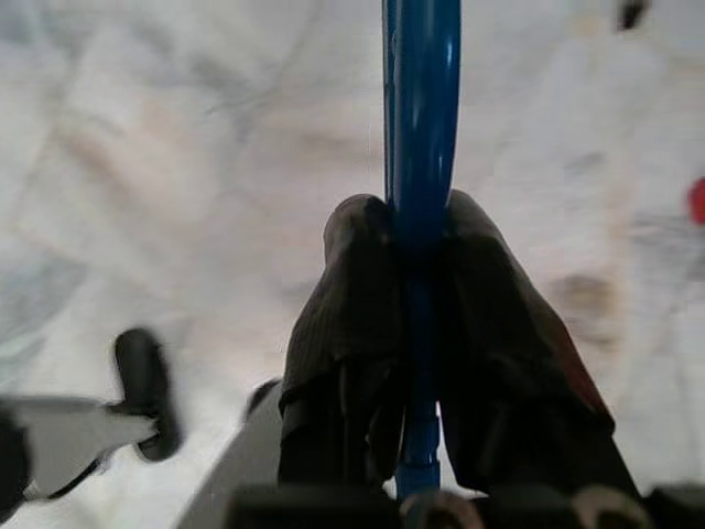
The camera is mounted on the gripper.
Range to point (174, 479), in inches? Approx. 24.8 in
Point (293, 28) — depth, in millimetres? Approx. 625 mm
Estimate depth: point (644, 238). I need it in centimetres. Approx. 61.7 cm
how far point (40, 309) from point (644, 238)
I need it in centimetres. Approx. 86.6 cm
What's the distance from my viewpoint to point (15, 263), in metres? Approx. 0.641 m
